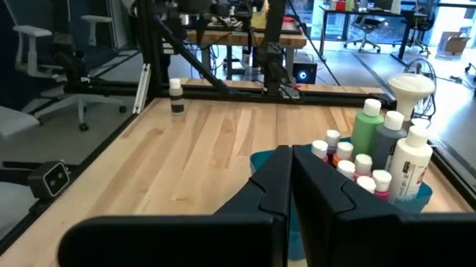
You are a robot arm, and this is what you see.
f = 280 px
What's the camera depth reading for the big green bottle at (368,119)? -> 0.479 m
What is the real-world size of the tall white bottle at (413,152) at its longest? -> 0.114 m
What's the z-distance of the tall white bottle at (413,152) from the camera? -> 0.393 m
